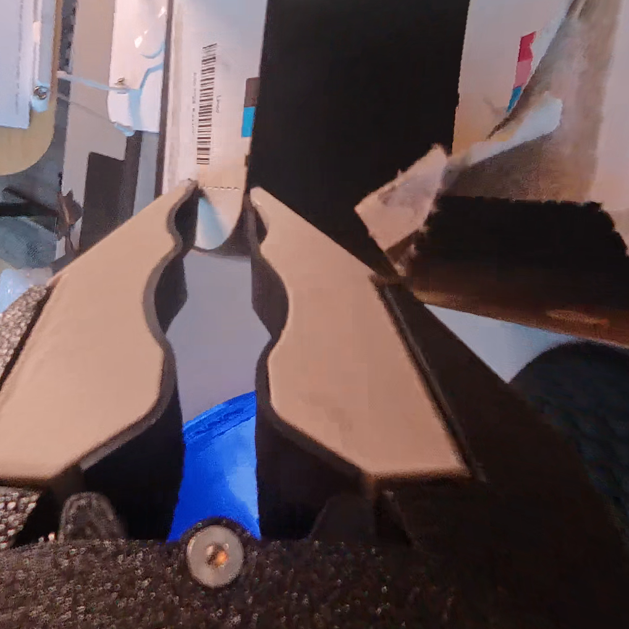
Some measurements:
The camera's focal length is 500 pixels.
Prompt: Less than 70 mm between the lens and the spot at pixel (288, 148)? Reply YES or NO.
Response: NO.

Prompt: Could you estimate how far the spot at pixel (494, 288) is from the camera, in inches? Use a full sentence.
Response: Seen from the camera, the spot at pixel (494, 288) lies at a depth of 6.0 in.

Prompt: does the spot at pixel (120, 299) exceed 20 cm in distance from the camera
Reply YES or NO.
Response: NO.

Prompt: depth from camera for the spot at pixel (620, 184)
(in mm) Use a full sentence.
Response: The distance between the lens and the spot at pixel (620, 184) is 135 mm.

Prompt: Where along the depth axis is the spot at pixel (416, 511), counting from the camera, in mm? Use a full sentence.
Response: The spot at pixel (416, 511) sits 68 mm from the camera.

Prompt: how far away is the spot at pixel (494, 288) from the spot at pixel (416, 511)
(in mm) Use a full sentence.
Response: As the crow flies, the spot at pixel (416, 511) to the spot at pixel (494, 288) is 99 mm.

